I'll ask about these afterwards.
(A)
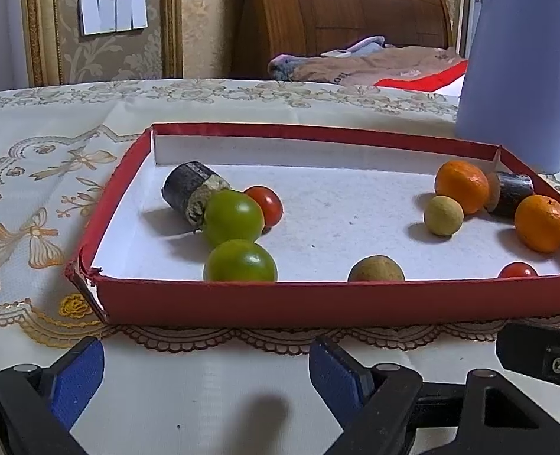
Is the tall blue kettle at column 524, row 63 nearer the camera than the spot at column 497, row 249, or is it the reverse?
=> The spot at column 497, row 249
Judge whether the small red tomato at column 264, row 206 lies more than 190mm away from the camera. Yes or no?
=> Yes
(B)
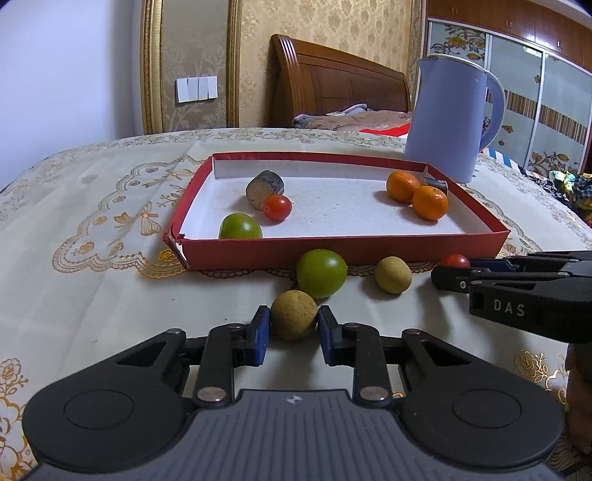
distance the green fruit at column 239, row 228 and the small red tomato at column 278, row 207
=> 65mm
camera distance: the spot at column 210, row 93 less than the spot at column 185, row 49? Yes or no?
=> No
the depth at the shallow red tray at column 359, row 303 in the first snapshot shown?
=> 188mm
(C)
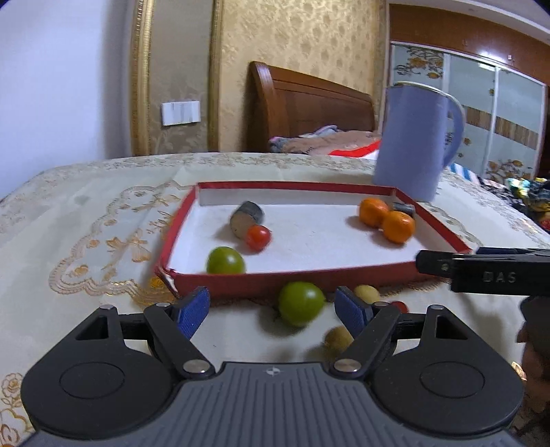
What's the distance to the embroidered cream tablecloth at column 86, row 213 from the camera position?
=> 314mm
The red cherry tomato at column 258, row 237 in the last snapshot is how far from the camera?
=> 258mm
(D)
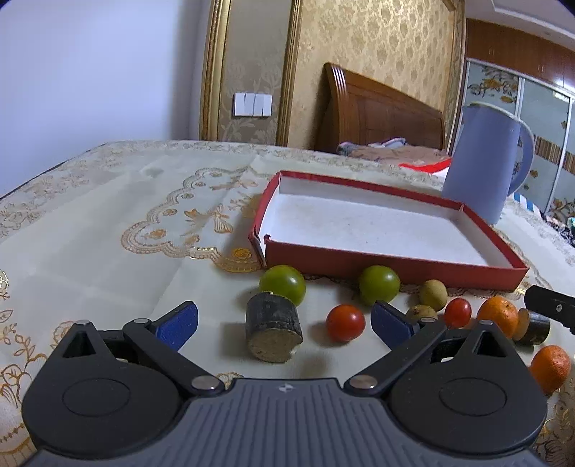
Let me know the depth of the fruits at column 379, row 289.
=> 195mm
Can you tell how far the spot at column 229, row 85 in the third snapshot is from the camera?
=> 1061mm
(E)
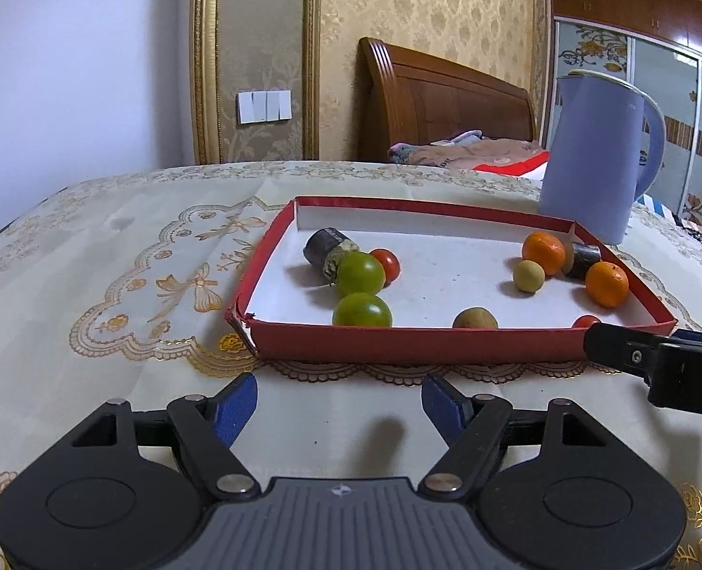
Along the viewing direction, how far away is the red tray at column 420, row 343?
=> 181mm
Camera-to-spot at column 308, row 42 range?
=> 869mm
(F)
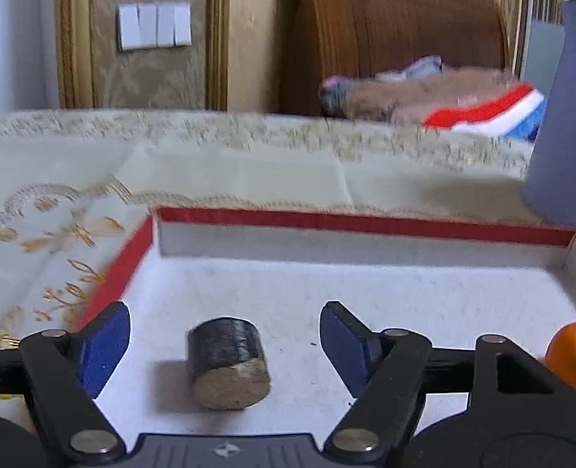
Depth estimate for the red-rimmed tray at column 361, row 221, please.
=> 280mm
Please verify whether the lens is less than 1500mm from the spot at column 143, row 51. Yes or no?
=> Yes
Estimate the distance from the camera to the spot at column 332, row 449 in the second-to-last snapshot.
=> 149mm
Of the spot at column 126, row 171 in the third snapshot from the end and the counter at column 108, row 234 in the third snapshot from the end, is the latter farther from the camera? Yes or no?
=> No
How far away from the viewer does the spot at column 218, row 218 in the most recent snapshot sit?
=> 269mm
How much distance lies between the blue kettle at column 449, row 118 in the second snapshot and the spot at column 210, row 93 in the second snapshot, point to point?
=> 834mm
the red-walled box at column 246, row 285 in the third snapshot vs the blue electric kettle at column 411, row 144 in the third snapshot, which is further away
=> The blue electric kettle
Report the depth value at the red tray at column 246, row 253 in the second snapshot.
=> 190mm
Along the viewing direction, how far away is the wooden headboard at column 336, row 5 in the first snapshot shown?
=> 1404mm
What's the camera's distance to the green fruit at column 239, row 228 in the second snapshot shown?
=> 201mm
